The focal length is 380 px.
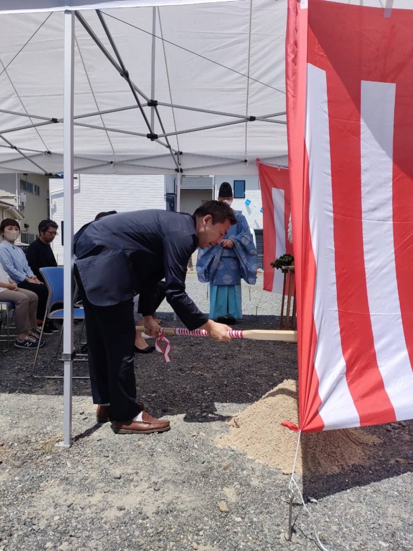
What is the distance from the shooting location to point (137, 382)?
3195 millimetres

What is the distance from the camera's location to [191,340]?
459cm

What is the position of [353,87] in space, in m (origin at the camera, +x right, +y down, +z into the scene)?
(0.69, -0.88, 1.79)

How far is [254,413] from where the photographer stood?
7.86ft

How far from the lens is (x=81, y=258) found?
2195 millimetres

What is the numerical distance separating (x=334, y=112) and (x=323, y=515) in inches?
71.0

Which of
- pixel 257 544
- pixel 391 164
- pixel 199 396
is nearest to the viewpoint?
pixel 257 544

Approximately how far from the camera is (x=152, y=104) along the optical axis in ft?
14.2

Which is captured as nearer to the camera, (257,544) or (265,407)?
(257,544)

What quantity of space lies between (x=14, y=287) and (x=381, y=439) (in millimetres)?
3716

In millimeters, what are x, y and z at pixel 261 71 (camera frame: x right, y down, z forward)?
(590, -2178, 4078)

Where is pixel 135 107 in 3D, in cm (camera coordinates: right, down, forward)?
(-84, -197, 449)

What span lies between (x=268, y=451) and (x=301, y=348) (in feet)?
2.59

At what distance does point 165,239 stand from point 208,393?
1469 millimetres

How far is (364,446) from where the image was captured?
223cm

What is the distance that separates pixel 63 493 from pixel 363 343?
1.58m

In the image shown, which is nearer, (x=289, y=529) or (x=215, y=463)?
(x=289, y=529)

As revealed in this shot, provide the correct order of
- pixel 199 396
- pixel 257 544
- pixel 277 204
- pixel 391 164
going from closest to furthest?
pixel 257 544 < pixel 391 164 < pixel 199 396 < pixel 277 204

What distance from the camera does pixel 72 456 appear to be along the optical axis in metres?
2.10

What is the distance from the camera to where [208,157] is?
5809mm

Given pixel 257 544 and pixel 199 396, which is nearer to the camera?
pixel 257 544

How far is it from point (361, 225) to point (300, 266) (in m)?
0.38

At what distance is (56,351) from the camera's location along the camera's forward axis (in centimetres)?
405
